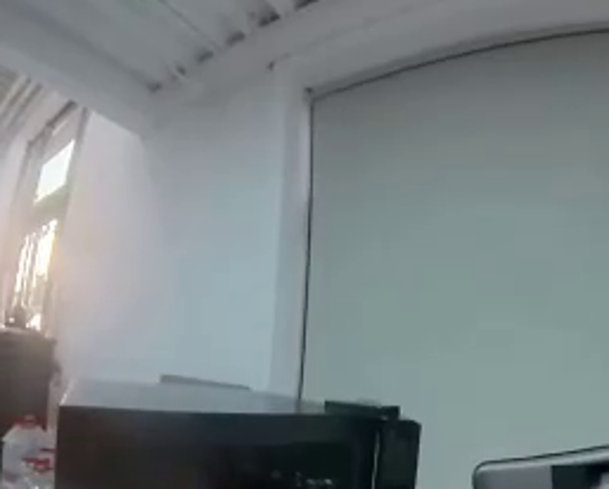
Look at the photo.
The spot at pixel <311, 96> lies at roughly 7.3 feet from the camera.
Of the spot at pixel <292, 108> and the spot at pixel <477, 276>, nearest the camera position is the spot at pixel <477, 276>.
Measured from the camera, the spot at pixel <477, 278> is 4.8 feet away.
